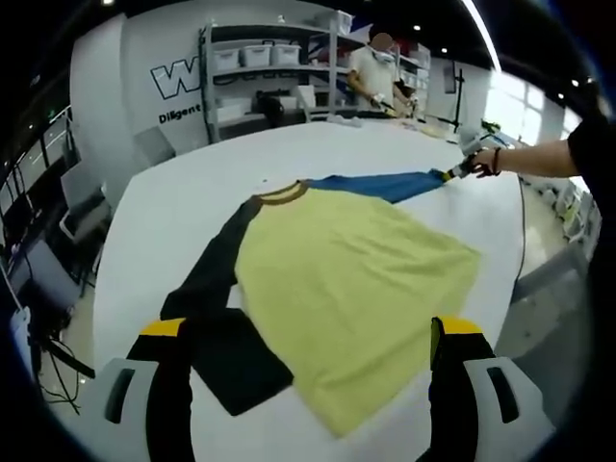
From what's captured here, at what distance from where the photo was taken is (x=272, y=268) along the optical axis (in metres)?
0.291

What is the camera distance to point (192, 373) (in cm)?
16.4

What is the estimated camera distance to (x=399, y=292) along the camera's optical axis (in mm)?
255

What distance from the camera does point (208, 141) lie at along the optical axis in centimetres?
216.7

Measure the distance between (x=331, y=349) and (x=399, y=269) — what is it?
160mm

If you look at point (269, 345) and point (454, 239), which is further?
point (454, 239)

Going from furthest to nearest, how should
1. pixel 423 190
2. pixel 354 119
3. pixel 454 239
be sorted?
1. pixel 354 119
2. pixel 423 190
3. pixel 454 239

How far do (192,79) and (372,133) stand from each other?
2256 mm

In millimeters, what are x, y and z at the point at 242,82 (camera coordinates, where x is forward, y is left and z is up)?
(2022, 907, 1924)

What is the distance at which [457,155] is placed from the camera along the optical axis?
0.813m

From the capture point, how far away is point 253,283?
10.59 inches

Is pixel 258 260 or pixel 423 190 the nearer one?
pixel 258 260

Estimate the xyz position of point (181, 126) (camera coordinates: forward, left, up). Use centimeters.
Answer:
(185.8, 157.7, 125.5)

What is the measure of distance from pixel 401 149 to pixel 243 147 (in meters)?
0.673

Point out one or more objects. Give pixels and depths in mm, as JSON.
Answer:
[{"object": "white table", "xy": [192, 187], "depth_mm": 511}, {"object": "garment", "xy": [346, 279], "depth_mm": 275}]

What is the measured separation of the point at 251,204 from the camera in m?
0.418

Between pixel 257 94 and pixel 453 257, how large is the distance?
2.894m

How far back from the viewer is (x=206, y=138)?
2.125 metres
